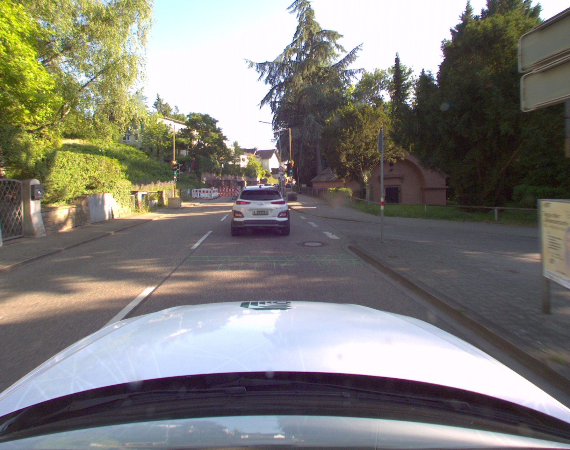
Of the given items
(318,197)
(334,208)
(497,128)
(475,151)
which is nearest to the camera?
(497,128)

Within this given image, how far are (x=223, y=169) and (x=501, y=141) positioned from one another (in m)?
53.0

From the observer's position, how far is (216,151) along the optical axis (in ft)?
184

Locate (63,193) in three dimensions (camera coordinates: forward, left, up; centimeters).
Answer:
(1146, 871, 120)

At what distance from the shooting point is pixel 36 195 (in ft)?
30.2

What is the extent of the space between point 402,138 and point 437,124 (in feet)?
7.63

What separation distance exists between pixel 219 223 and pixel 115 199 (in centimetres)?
644

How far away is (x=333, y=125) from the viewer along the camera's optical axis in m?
21.0

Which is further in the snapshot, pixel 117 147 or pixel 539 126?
pixel 117 147

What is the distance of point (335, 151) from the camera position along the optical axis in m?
20.5

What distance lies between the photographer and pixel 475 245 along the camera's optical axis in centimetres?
842

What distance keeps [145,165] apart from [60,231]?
31.8 m

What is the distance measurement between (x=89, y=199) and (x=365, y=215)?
12696 mm

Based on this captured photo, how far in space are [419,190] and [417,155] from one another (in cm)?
1237

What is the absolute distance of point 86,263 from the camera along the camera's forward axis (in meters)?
6.73

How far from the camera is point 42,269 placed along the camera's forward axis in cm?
638

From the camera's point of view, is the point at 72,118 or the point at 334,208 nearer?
the point at 72,118

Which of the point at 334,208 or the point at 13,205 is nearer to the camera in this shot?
the point at 13,205

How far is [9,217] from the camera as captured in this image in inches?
346

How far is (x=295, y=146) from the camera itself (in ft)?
123

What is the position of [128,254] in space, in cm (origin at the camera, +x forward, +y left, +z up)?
(731, 377, -70)

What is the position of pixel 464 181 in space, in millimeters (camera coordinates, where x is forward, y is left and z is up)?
(14317, -7962, 1988)

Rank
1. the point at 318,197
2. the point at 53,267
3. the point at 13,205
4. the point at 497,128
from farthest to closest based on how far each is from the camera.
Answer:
1. the point at 318,197
2. the point at 497,128
3. the point at 13,205
4. the point at 53,267
